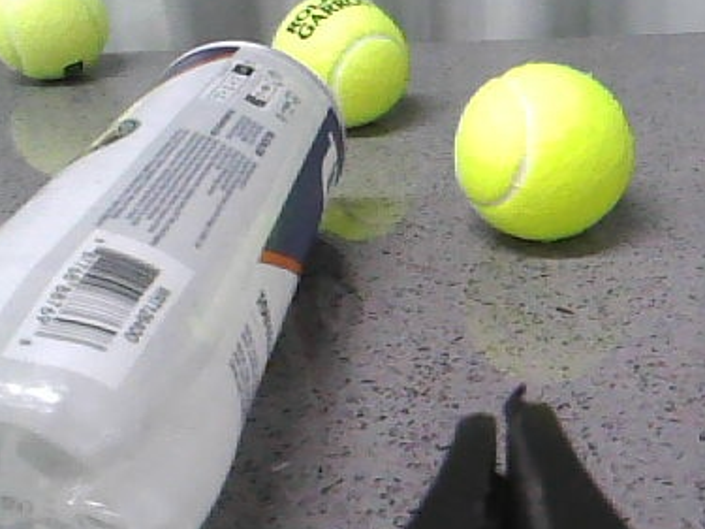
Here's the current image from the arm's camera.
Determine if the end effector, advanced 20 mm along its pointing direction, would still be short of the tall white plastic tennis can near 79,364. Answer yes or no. Yes.
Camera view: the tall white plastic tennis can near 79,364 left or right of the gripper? My answer: left.
